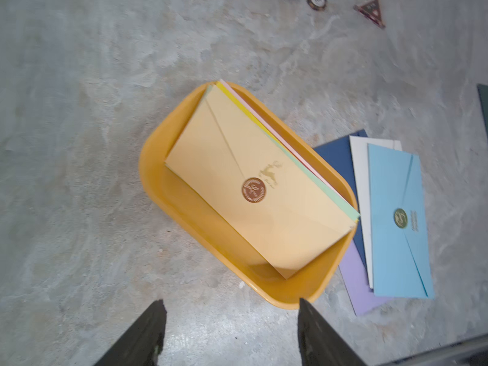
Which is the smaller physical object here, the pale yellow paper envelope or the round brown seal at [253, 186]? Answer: the round brown seal
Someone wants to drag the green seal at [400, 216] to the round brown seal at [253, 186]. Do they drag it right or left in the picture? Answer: left
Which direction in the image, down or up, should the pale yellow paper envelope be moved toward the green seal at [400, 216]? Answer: down
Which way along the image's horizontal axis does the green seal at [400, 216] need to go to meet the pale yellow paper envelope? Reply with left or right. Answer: left
